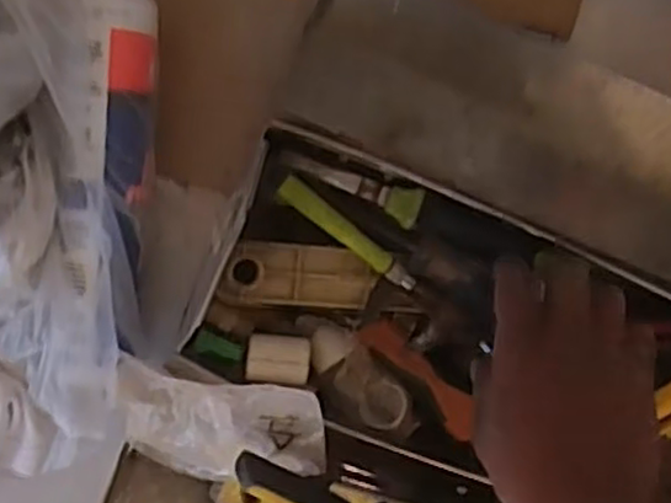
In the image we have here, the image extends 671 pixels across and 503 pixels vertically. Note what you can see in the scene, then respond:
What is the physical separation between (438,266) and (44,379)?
22.8 centimetres

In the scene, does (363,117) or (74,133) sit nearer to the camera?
(74,133)

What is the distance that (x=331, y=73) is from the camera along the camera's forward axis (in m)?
0.501

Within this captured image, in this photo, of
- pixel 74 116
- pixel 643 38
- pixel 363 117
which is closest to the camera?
pixel 74 116

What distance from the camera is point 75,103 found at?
1.488 ft

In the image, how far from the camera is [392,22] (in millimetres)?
509

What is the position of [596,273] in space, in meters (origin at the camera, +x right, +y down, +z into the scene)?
(0.153, 0.013, 0.486)

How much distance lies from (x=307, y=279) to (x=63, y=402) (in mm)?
150

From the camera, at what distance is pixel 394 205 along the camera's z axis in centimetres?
48.4

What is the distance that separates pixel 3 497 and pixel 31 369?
14.1cm

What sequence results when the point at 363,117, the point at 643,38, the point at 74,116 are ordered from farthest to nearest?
1. the point at 643,38
2. the point at 363,117
3. the point at 74,116

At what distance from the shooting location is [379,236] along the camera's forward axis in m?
0.488

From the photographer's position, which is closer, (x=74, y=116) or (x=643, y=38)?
(x=74, y=116)

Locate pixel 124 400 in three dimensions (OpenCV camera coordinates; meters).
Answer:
(-0.117, 0.083, 0.474)

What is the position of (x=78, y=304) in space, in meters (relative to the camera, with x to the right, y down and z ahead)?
(-0.143, 0.029, 0.472)

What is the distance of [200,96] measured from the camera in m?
0.519

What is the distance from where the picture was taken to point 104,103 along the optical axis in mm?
460

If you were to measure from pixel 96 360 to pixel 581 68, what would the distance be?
345 millimetres

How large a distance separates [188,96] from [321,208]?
116mm

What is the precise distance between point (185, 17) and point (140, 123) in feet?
0.268

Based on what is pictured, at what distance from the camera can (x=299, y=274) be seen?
49.4 centimetres

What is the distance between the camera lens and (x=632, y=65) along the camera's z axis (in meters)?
0.562

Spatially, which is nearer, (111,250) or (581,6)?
(111,250)
